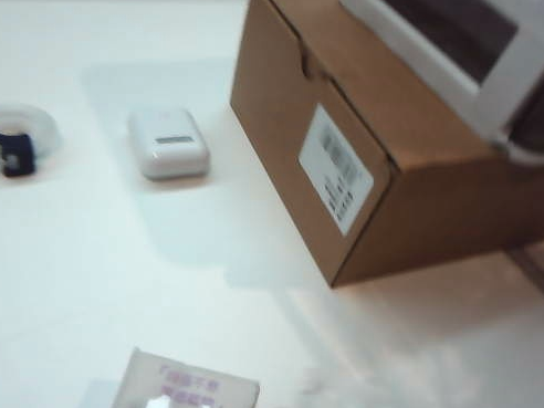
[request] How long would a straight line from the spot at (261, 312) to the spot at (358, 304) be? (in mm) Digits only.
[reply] 55
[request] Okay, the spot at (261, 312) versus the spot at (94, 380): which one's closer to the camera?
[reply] spot at (94, 380)
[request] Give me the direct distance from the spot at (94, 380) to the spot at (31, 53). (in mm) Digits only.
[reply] 254
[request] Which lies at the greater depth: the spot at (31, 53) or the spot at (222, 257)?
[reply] spot at (31, 53)
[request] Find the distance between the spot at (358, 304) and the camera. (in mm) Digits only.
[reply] 270
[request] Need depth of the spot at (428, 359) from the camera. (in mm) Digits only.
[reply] 256
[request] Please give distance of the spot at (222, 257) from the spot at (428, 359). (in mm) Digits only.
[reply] 119
